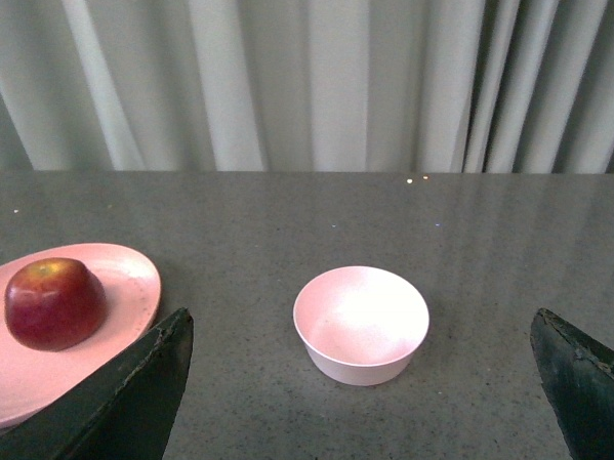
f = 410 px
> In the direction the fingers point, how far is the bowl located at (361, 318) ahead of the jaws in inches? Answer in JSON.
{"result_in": 9.9}
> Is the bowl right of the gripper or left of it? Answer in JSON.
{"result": "right"}
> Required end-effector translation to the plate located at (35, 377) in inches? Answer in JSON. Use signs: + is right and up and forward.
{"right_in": -10.7, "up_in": -9.0, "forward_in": 6.7}
